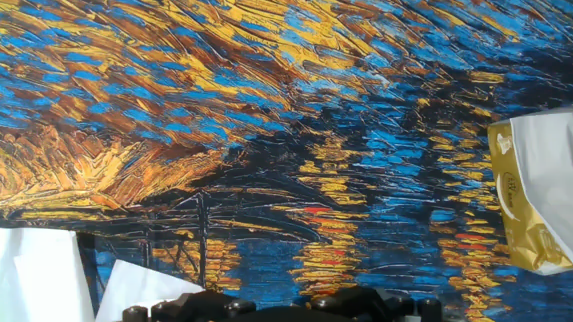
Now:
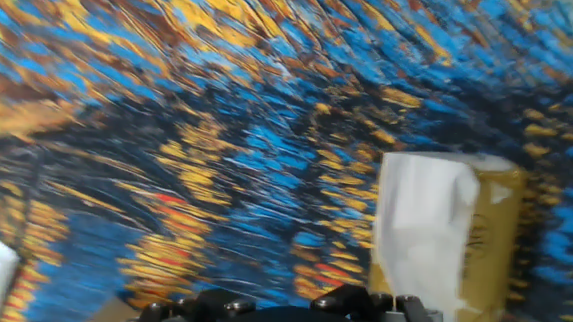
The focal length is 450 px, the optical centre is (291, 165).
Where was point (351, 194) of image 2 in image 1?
[467, 168]
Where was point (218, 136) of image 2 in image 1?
[343, 147]
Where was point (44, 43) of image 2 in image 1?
[183, 106]
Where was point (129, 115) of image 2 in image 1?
[266, 148]
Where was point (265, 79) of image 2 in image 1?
[369, 90]
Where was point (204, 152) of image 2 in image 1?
[335, 163]
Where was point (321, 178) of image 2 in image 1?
[439, 160]
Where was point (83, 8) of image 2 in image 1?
[208, 70]
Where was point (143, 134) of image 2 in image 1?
[282, 161]
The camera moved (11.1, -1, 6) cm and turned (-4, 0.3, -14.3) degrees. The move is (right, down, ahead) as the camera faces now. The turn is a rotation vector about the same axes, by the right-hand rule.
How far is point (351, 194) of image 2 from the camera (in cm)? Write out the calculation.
Match in image 1: (467, 168)
Lens distortion: small
Without the rotation = (467, 168) rotated by (4, -0.3, 14.3) degrees = (462, 180)
Shift in x = 462 − 351 = 111 px
Pixels from centre = 462 − 291 = 171 px
Depth = (focal length × move right − pixels from centre × move ahead) / shift = (450 × 11.1 − 171 × 6) / 111 = (4995 − 1026) / 111 = 3969 / 111 = 35.8 cm
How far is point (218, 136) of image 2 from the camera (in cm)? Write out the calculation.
Match in image 1: (343, 147)
Lens distortion: small
Without the rotation = (343, 147) rotated by (4, -0.3, 14.3) degrees = (348, 129)
Shift in x = 348 − 218 = 130 px
Pixels from centre = 348 − 291 = 57 px
Depth = (focal length × move right − pixels from centre × move ahead) / shift = (450 × 11.1 − 57 × 6) / 130 = (4995 − 342) / 130 = 4653 / 130 = 35.8 cm
